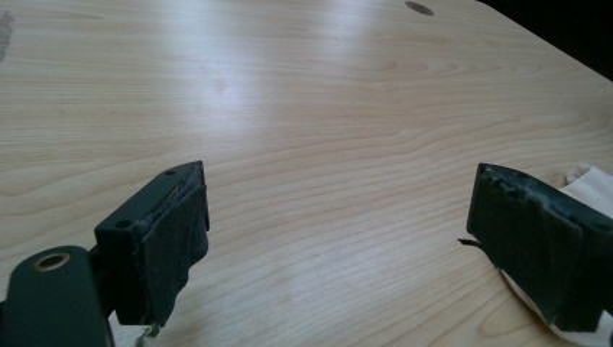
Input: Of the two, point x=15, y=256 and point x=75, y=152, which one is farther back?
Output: point x=75, y=152
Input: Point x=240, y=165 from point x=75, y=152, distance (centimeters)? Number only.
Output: 7.7
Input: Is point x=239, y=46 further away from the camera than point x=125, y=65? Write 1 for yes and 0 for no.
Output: 1
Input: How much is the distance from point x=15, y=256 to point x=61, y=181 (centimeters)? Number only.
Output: 3.5
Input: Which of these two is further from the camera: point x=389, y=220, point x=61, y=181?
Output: point x=389, y=220
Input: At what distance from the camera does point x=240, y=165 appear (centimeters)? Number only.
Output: 16.9
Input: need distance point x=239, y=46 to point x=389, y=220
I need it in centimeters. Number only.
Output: 18.1
